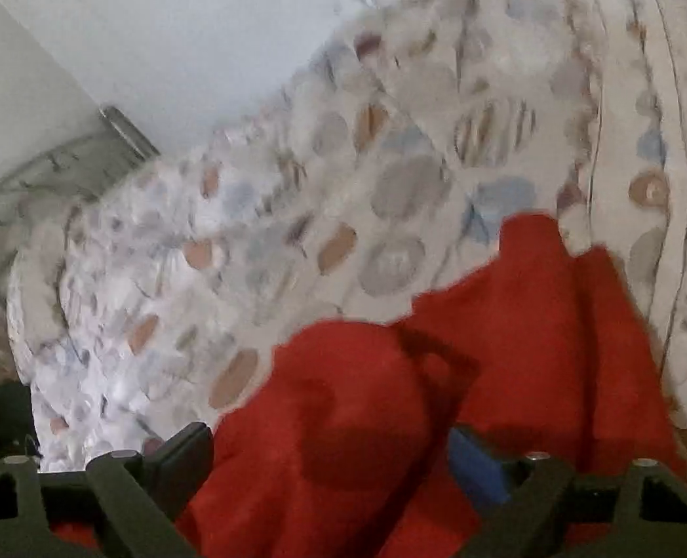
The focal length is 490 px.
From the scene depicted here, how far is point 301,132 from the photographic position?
0.625 m

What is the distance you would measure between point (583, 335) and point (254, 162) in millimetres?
569

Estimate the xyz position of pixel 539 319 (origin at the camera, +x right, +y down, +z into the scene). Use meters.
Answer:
(0.073, 0.014, 0.172)

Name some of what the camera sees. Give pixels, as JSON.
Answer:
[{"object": "red garment", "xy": [389, 387]}]

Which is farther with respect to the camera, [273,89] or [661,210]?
[273,89]

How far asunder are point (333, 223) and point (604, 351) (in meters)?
0.330

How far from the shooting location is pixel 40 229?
1.123 m

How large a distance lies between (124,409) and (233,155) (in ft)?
1.266

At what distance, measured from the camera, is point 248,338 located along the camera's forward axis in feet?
1.490

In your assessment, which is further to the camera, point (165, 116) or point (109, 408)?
point (165, 116)

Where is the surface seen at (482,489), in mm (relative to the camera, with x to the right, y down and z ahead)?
(33, 49, 106)

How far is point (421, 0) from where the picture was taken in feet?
2.036

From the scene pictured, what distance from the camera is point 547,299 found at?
0.574ft

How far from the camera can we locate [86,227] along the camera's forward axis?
3.485 feet

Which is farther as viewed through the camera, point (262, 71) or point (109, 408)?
point (262, 71)

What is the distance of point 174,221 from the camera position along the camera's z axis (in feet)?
2.586

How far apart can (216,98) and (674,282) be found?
70.27 inches

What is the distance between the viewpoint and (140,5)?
1.481 meters
